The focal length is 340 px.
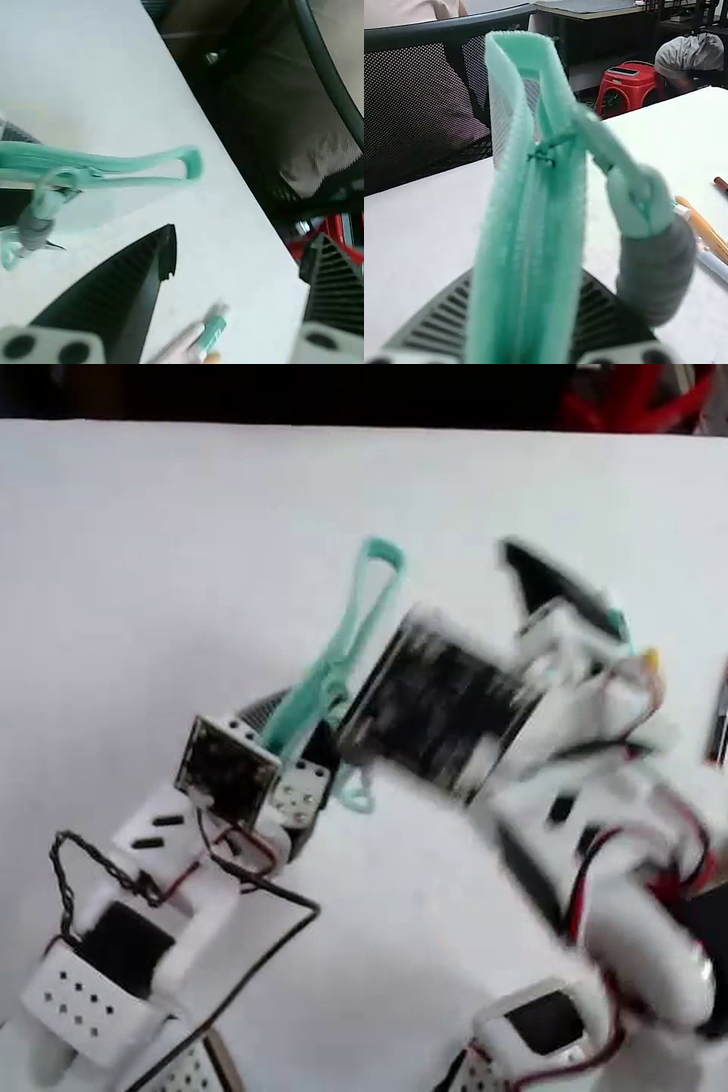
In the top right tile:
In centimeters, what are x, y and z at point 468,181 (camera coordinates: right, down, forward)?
(-10.7, -0.1, 47.1)

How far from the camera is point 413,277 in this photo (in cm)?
33.8

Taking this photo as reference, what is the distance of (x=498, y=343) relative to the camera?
9.1 centimetres

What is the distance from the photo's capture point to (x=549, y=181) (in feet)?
0.354

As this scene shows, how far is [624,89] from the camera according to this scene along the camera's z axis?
6.315 ft

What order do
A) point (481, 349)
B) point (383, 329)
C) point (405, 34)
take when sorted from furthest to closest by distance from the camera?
point (405, 34) → point (383, 329) → point (481, 349)

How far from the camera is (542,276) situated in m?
0.098

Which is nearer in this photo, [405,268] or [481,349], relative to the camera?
[481,349]

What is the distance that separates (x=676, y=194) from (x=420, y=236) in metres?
0.302

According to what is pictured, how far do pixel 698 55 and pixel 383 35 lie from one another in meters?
1.490

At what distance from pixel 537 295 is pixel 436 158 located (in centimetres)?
67.6

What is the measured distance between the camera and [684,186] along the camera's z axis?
0.422m

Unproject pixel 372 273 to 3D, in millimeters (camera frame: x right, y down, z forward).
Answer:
(-176, 93, 349)

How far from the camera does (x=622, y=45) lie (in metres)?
2.334

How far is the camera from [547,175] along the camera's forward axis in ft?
0.354

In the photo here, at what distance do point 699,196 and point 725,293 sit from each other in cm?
14.0

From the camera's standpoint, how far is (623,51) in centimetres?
236.2

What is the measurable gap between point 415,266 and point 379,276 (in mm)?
35

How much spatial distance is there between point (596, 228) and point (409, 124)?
459 millimetres

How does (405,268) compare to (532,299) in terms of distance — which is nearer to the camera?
(532,299)

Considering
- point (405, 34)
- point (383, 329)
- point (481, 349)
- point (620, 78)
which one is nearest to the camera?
point (481, 349)

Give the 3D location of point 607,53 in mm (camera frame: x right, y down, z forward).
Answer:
(416, -865, 2313)

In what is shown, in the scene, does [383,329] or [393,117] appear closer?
[383,329]
